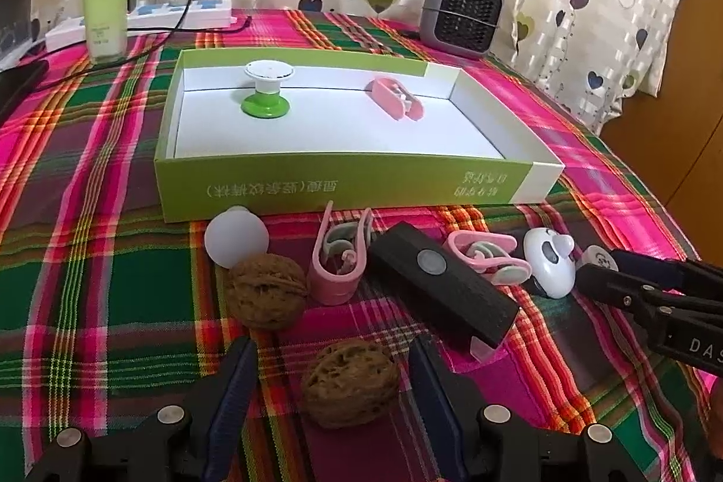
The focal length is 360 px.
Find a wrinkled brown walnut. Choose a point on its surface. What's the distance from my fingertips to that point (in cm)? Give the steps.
Where the fingertips would meet: pixel (331, 346), depth: about 13.1 cm
Wrinkled brown walnut: pixel (350, 386), depth: about 10.0 cm
Ahead = object depth - fingertip depth = 10.0 - 13.1 = -3.1 cm
Right of the fingertips: about 0.6 cm
Down from the fingertips: about 0.5 cm
Distance = sqrt(ahead^2 + right^2 + down^2) = sqrt((-3.1)^2 + 0.6^2 + 0.5^2) = 3.2 cm
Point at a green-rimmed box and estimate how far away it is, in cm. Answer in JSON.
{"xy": [206, 174], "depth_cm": 14.2}
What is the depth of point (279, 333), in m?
0.132
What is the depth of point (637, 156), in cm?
76.5
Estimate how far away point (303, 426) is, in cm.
11.1
